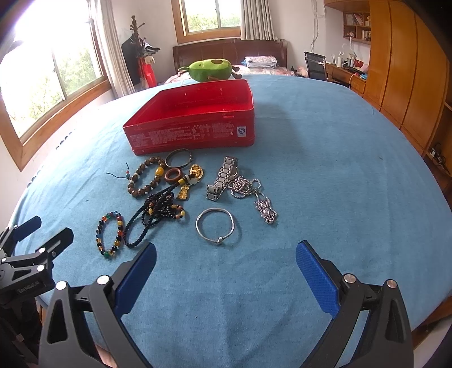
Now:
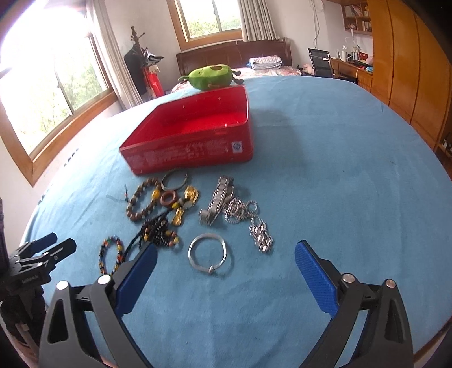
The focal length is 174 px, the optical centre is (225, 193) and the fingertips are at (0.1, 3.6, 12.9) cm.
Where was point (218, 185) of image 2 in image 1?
[224, 164]
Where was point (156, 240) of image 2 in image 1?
[161, 213]
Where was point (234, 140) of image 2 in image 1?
[240, 125]
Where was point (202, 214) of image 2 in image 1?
[209, 189]
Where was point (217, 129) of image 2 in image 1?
[225, 113]
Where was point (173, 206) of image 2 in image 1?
[179, 181]
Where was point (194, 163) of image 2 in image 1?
[198, 144]
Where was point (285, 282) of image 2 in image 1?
[291, 251]
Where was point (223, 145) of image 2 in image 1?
[228, 128]
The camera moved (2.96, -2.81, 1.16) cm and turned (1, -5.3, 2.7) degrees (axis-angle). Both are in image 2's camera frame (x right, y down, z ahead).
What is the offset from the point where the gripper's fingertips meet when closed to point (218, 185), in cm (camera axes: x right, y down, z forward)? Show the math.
Match in image 1: (224, 164)
Lens distortion: small
With the camera's turn undone = (224, 164) rotated by (-1, 5.3, -2.7) degrees = (239, 167)
Disparity in x = 239 - 218 = 21 px
Pixels from centre = 239 - 225 = 14 px
Depth = (focal length * move right - pixels from centre * move ahead) / disparity = (174 * 2.96 - 14 * 1.16) / 21 = (515.04 - 16.24) / 21 = 498.8 / 21 = 23.8 cm
Right of the camera = (x - centre x) * depth / focal length = (218 - 225) * 23.8 / 174 = -1.0 cm
Down from the camera = (y - centre y) * depth / focal length = (185 - 193) * 23.8 / 174 = -1.1 cm
Offset = (right, down, depth) - fingertips = (-1.0, -1.1, 23.8) - (0.1, 3.6, 12.9) = (-1.1, -4.7, 10.9) cm
If I closed now, would that point be between the fingertips? no
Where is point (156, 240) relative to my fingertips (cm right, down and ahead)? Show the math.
Match in image 1: (161, 213)
Lens distortion: too large to triangulate
Depth by eye ~ 21.2 cm
Right of the camera ~ -9.2 cm
Down from the camera ~ 6.2 cm
Offset = (right, down, depth) - fingertips = (-9.2, 6.2, 21.2) - (0.1, 3.6, 12.9) = (-9.3, 2.6, 8.3) cm
If I closed now, would that point be between the fingertips? no
